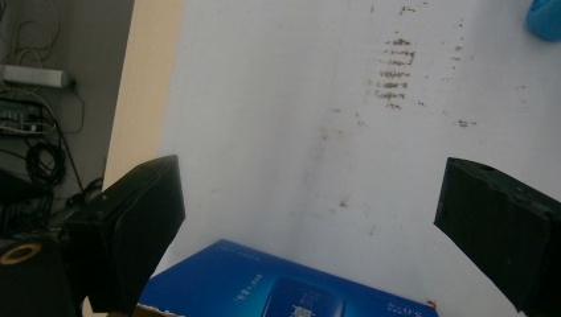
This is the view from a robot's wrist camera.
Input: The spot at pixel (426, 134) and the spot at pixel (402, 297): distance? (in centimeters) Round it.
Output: 17
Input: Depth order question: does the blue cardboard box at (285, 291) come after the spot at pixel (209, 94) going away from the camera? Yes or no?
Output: No.
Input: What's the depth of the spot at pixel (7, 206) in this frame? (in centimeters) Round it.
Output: 113
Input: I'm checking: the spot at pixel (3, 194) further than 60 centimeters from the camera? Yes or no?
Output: Yes.
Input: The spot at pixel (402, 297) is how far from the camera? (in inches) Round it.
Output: 12
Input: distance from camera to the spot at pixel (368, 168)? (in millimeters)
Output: 307
